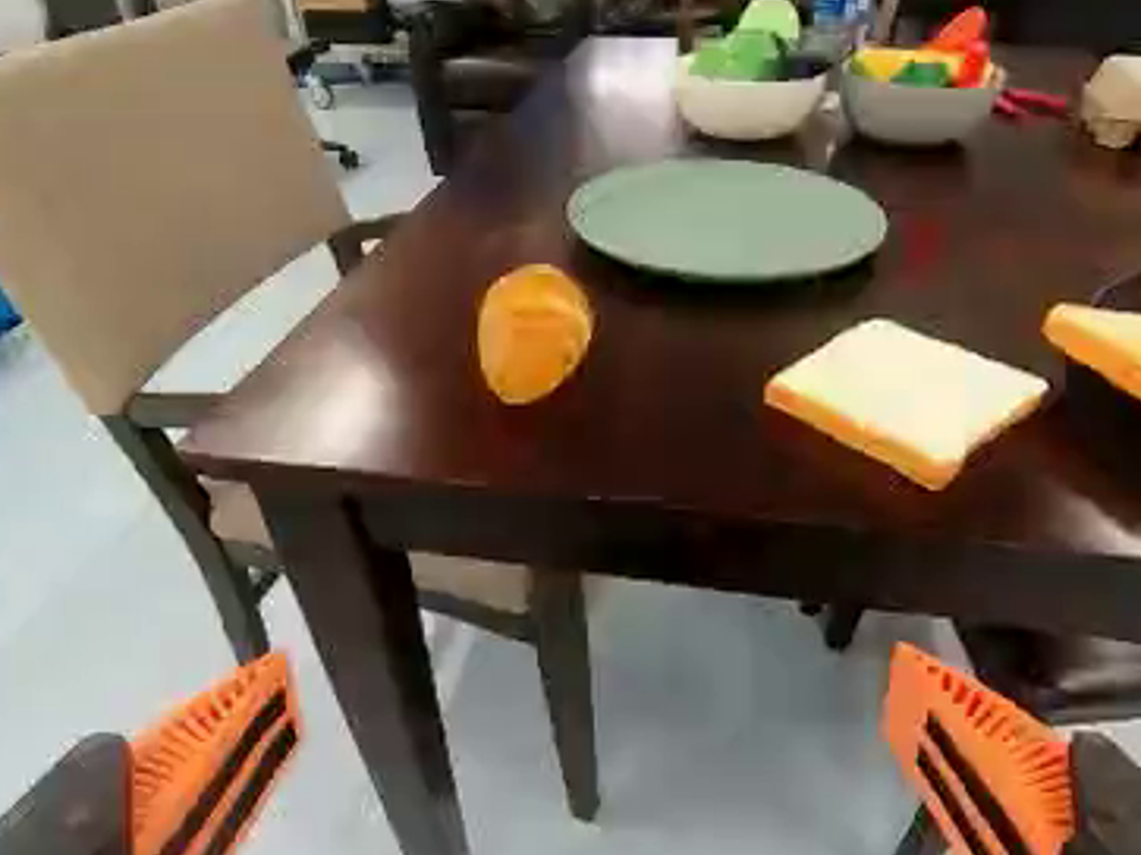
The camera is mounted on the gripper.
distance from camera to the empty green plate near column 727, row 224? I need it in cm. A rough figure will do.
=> 61 centimeters
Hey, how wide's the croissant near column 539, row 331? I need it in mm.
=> 70 millimeters
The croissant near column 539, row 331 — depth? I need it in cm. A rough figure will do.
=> 42 centimeters
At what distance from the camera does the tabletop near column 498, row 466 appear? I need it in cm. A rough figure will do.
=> 38 centimeters
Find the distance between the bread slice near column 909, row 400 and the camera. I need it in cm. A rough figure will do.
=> 39 centimeters
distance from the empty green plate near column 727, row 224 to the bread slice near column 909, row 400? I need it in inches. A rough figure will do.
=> 11 inches
